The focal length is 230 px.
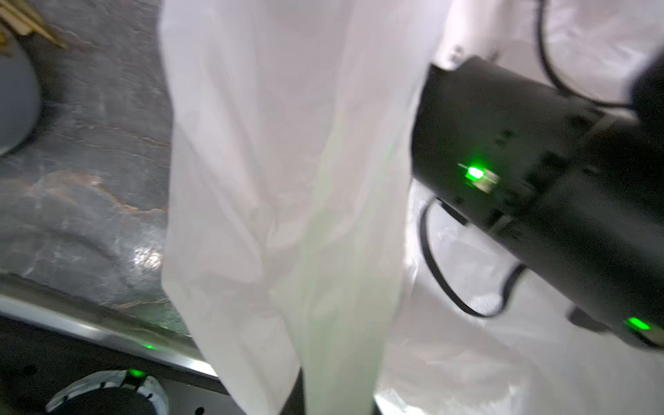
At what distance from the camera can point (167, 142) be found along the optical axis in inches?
6.47

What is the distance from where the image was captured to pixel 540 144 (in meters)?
0.078

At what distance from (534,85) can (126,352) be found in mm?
262

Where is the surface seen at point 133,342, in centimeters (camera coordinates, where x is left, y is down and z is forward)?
(13.3, 9.0, 15.6)

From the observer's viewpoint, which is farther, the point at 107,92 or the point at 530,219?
the point at 107,92

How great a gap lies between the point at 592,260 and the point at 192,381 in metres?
0.233

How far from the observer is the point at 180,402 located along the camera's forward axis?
16.5cm

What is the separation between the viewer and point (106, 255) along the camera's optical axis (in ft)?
0.503

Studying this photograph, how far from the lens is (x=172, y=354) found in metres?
0.165

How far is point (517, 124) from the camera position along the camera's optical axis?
8.2 centimetres

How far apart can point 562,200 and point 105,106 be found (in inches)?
9.51

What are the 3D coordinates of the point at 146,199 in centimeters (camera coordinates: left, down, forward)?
(12.8, -0.1, 16.1)

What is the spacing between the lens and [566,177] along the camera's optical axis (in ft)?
0.241

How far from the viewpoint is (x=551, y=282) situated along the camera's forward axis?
0.295 feet

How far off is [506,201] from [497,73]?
0.158ft

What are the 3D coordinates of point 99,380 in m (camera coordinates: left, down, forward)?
(0.142, 0.103, 0.142)

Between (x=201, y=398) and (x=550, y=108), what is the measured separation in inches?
10.03

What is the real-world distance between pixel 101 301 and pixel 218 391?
3.97 inches

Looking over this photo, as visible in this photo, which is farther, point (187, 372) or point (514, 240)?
point (187, 372)

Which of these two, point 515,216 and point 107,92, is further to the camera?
point 107,92

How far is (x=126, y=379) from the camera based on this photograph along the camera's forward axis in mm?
147

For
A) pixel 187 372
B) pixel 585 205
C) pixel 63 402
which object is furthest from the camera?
pixel 187 372

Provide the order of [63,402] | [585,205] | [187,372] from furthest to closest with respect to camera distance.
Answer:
[187,372]
[63,402]
[585,205]
